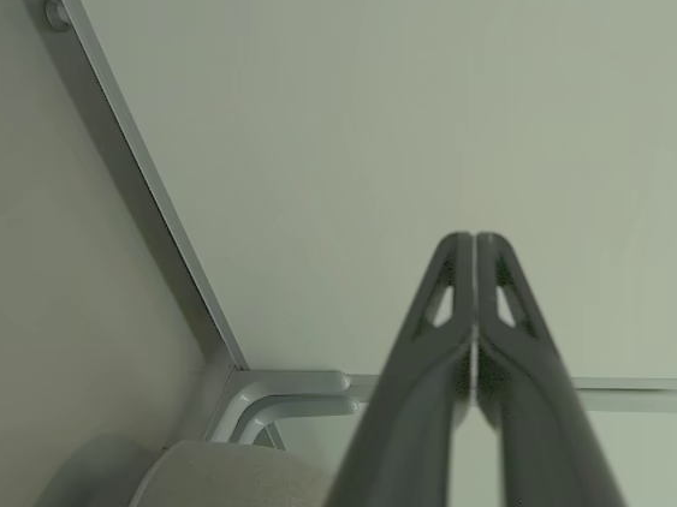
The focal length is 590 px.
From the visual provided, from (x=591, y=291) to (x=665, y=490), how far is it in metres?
0.516

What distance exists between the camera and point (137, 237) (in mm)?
857

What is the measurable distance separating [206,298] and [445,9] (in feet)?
1.775

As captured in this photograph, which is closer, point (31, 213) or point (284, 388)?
point (31, 213)

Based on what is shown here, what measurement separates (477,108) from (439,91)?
0.143ft

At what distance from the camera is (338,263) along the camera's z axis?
78.6 cm

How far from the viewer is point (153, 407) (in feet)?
2.921

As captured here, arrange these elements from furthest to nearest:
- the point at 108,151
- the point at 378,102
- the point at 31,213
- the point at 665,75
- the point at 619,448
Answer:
1. the point at 619,448
2. the point at 108,151
3. the point at 31,213
4. the point at 378,102
5. the point at 665,75

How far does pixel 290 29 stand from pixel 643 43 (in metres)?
0.340

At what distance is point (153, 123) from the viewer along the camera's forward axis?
27.64 inches

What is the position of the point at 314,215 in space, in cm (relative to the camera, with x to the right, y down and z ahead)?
(-2.5, -4.8, 74.0)

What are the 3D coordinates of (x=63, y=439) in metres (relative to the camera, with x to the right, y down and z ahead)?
(-0.302, 0.207, 0.736)

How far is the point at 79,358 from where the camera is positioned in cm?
75.9

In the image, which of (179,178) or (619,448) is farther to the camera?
(619,448)

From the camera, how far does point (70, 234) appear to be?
2.420 ft

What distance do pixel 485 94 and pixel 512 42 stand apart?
0.201 feet

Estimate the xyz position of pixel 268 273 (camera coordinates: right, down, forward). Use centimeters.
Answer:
(-8.8, 2.4, 82.8)

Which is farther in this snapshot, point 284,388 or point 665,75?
point 284,388

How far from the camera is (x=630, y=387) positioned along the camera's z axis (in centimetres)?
82.3

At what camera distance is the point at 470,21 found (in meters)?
0.527

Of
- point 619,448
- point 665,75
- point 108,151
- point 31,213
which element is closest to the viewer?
point 665,75

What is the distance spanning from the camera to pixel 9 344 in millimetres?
663

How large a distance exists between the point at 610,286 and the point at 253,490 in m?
0.477
